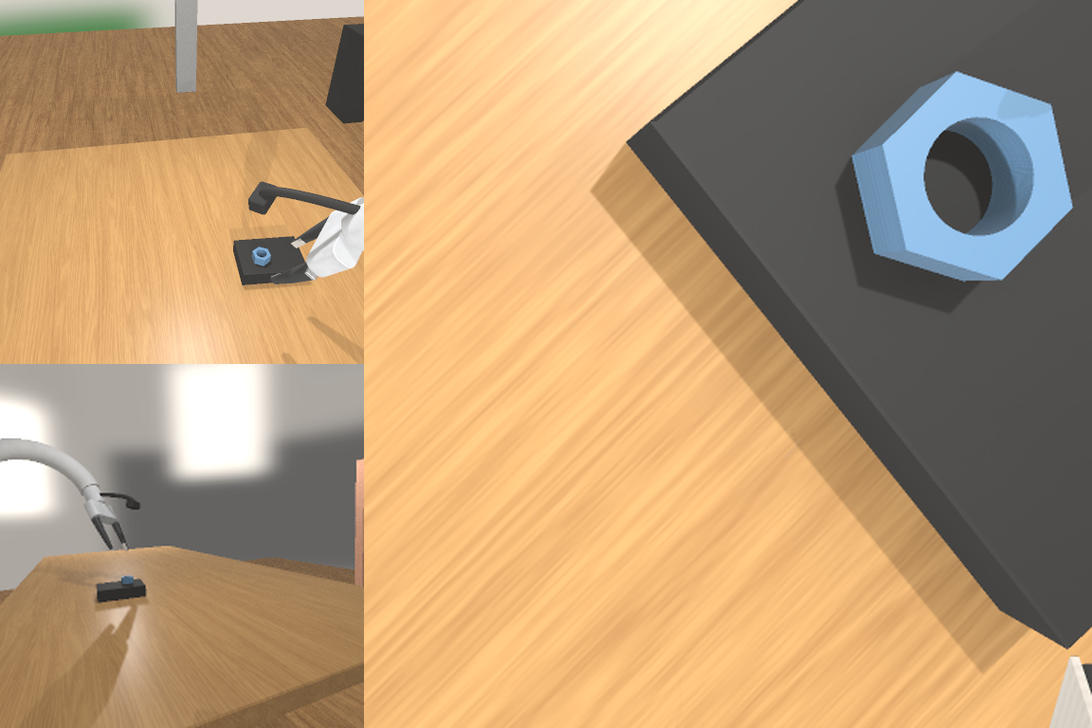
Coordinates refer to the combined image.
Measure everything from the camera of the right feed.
* **lens-to-point column 840, row 529 distance:** 264 mm
* **the box at column 1085, row 340 depth estimate:** 239 mm
* **point column 752, row 686 depth beyond point column 754, row 183:** 39 mm
* **distance camera to the nut at column 1009, row 156:** 223 mm
* **depth at point column 791, row 189:** 224 mm
* **range to point column 565, row 351:** 249 mm
* **point column 763, row 75 depth from viewpoint:** 222 mm
* **depth of point column 833, row 345:** 228 mm
